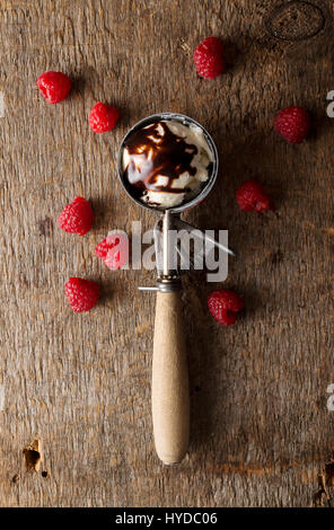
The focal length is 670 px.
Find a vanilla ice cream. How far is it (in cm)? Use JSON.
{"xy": [166, 162], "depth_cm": 38.9}
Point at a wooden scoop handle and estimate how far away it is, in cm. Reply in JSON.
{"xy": [170, 381], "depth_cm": 40.5}
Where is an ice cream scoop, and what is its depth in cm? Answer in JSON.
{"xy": [169, 191], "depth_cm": 39.4}
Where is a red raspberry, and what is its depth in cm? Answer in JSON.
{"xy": [210, 58], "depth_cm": 41.8}
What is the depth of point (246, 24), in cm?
42.7
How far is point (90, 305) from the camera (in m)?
0.429
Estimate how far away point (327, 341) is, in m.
0.433
